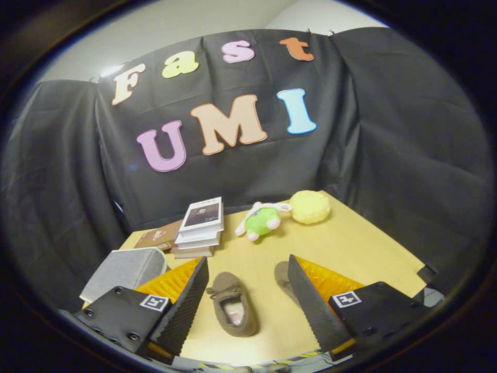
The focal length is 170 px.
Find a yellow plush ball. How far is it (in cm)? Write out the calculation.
Location: (310, 203)
Edges: (291, 209), (329, 204)
Apparent span = √((329 - 291)² + (209 - 204)²) = 38 px
True span ≈ 15.2 cm
Distance from the camera = focal length × true span / apparent span = 170 × 15.2 / 38 = 68.0 cm
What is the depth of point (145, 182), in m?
0.942
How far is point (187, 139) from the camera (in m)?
0.906
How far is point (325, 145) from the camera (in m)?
0.910
